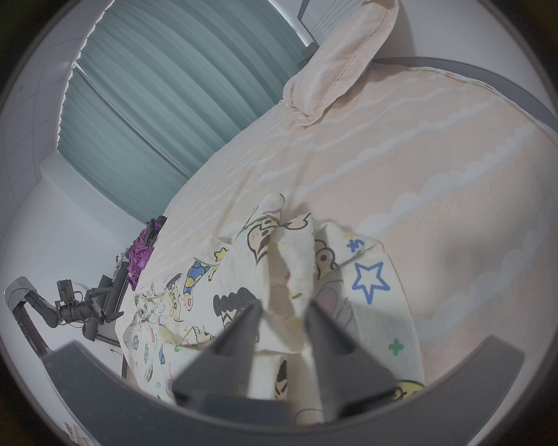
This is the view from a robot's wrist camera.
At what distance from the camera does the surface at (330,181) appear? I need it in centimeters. 15.4 centimeters.
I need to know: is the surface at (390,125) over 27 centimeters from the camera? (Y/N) N.
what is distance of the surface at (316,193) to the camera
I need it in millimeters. 157 millimeters.
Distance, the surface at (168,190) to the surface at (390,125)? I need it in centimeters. 222.4 centimeters.
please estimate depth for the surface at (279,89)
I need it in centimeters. 105.3 centimeters.
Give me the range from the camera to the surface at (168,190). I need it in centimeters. 167.1 centimeters.
